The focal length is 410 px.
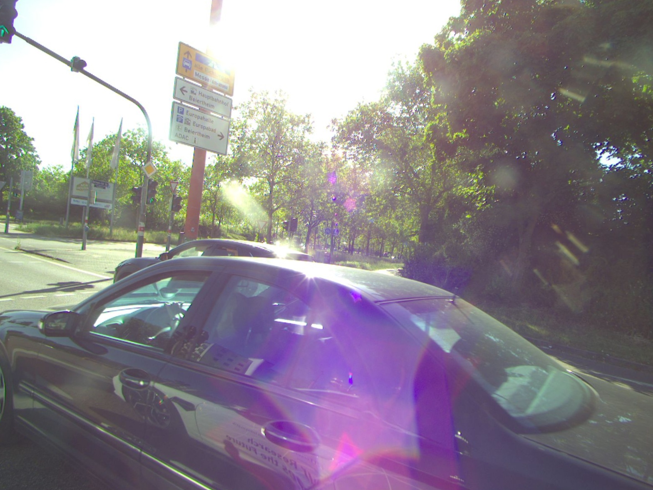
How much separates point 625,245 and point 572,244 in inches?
97.8

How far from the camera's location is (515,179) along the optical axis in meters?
11.6

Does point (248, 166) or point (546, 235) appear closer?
point (546, 235)

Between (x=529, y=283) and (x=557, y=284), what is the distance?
3.92ft

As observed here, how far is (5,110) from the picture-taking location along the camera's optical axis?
56436 mm

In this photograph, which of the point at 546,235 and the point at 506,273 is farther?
the point at 546,235

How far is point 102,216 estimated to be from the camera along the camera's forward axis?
61.6m

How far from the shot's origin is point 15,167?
54.2 meters

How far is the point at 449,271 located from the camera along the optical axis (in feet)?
50.2

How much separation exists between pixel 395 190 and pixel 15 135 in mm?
54426

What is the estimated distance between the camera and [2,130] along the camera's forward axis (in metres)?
54.4

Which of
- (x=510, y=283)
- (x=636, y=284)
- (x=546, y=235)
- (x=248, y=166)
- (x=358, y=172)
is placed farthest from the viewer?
(x=248, y=166)

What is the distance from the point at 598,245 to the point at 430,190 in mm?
14830

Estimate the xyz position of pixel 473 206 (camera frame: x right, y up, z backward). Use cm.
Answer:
(541, 135, -1499)

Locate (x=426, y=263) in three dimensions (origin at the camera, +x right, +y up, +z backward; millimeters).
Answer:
(4310, -767, -17508)

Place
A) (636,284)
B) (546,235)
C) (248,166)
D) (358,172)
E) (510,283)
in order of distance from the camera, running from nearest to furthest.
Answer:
1. (636,284)
2. (510,283)
3. (546,235)
4. (358,172)
5. (248,166)

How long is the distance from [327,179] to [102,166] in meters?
42.0

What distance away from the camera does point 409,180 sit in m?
33.4

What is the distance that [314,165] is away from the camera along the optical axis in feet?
110

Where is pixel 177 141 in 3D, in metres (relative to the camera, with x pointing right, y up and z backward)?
(-4.55, 3.04, -12.77)

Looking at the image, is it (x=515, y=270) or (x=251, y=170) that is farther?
(x=251, y=170)

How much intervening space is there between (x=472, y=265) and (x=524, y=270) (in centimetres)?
202

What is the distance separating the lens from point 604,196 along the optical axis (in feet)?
46.1
